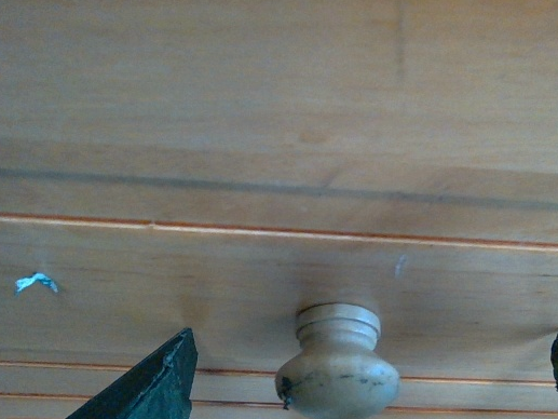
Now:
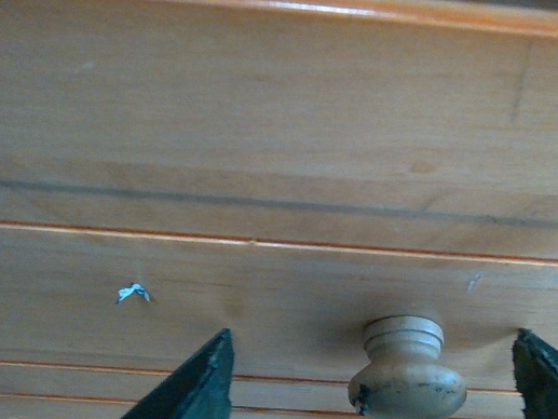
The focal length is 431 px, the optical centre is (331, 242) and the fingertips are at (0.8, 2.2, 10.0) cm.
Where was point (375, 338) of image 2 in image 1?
[305, 328]
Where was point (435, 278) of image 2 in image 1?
[358, 262]
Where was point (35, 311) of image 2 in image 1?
out of view
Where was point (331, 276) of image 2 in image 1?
[243, 261]
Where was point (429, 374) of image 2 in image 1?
[353, 365]
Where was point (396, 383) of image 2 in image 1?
[318, 376]
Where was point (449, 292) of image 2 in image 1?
[376, 277]
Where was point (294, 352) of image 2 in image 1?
[231, 343]
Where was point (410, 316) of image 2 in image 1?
[340, 304]
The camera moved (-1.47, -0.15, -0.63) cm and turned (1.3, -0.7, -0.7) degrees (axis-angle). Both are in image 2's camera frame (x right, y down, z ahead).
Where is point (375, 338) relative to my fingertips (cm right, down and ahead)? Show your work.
Match in image 1: (305, 328)
Lens distortion: small
Corrected for the turn = (305, 328) rotated by (-1.3, 0.7, 0.7) degrees = (309, 338)
Disparity in x = 309 - 375 = -66 px
Pixels from centre = 309 - 331 = -22 px
Depth = (focal length * move right - pixels from centre * move ahead) / disparity = (431 * (-1.47) - (-22) * (-0.63)) / (-66) = (-633.57 - 13.86) / (-66) = -647.43 / (-66) = 9.8 cm
Right of the camera = (x - centre x) * depth / focal length = (375 - 331) * 9.8 / 431 = 1.0 cm
Down from the camera = (y - centre y) * depth / focal length = (338 - 242) * 9.8 / 431 = 2.2 cm
From the fingertips = (right, down, depth) - fingertips = (1.0, 2.2, 9.8) - (0.8, 2.2, 10.0) = (0.2, 0.0, -0.2) cm
Would the fingertips close on that exact spot? yes
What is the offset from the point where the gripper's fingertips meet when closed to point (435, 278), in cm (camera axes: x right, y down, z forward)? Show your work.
Match in image 1: (358, 262)
Lens distortion: small
Corrected for the turn = (358, 262) rotated by (-1.3, 0.7, 0.7) degrees = (363, 272)
Disparity in x = 363 - 435 = -72 px
Pixels from centre = 363 - 331 = 32 px
Depth = (focal length * move right - pixels from centre * move ahead) / disparity = (431 * (-1.47) - 32 * (-0.63)) / (-72) = (-633.57 - (-20.16)) / (-72) = -613.41 / (-72) = 8.5 cm
Right of the camera = (x - centre x) * depth / focal length = (435 - 331) * 8.5 / 431 = 2.1 cm
Down from the camera = (y - centre y) * depth / focal length = (278 - 242) * 8.5 / 431 = 0.7 cm
From the fingertips = (right, down, depth) - fingertips = (2.1, 0.7, 8.5) - (0.8, 2.2, 10.0) = (1.3, -1.5, -1.5) cm
Would the fingertips close on that exact spot? no
